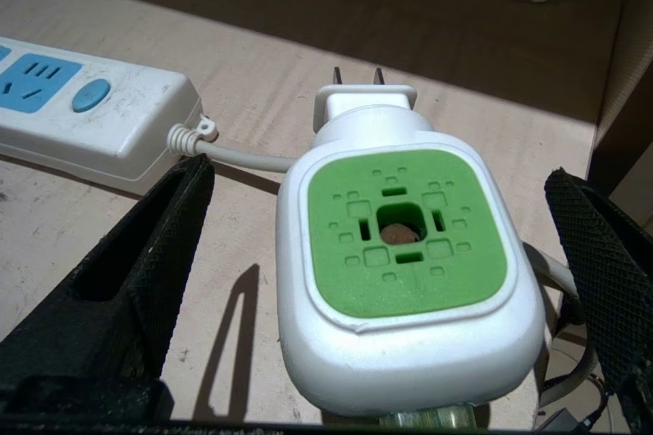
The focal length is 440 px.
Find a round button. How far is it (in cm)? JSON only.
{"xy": [92, 92], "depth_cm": 19.4}
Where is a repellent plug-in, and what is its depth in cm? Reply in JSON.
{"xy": [413, 316], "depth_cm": 7.6}
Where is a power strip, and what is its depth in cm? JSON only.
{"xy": [74, 112], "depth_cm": 18.8}
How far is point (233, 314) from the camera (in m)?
0.16
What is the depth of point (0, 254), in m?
0.18
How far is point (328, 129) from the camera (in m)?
0.11
